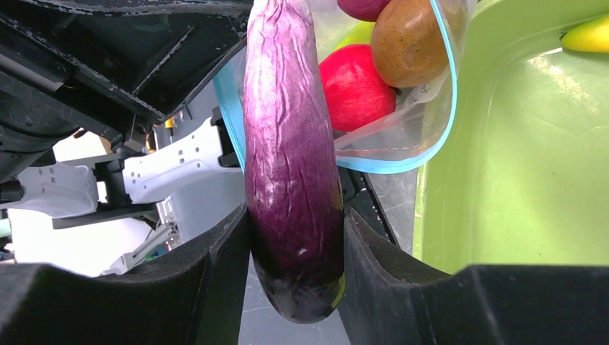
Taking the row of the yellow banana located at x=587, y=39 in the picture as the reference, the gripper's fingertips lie below it.
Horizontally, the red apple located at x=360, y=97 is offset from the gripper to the right.
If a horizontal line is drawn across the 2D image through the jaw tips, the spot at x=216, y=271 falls below it.
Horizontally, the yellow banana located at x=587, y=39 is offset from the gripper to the right.
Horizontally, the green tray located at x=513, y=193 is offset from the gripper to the right.
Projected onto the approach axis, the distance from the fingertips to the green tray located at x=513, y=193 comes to 3.4 in.
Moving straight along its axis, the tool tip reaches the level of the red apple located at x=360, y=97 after 4.7 in.
